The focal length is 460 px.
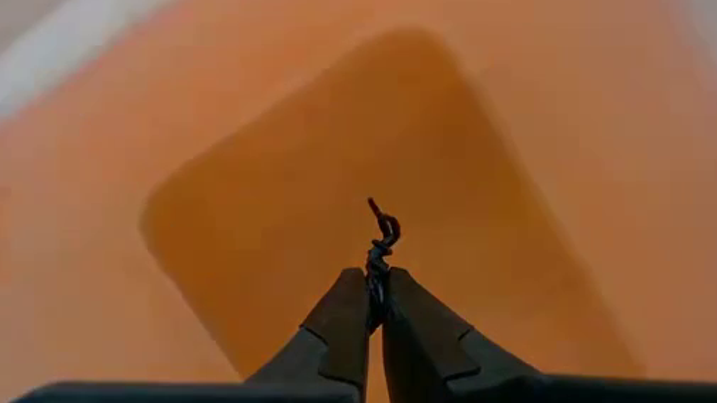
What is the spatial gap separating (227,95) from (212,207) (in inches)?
1.30

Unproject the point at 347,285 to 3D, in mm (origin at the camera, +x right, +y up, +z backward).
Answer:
(-2, -17, -92)

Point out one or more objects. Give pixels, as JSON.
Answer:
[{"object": "black spider", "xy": [375, 250]}]

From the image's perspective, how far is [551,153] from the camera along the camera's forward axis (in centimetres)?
14.0

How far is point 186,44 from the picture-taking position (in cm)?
13.0

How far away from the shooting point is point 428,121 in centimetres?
13.6

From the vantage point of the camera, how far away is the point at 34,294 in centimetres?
13.3

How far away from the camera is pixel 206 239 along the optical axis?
0.443ft

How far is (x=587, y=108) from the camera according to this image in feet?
0.46

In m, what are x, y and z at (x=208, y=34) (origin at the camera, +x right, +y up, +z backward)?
(-0.043, 0.048, -0.130)

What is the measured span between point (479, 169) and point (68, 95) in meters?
0.12

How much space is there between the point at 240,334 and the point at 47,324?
0.06 meters

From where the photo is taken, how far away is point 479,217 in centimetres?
14.0

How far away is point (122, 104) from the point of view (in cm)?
13.1

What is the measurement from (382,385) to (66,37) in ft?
0.46
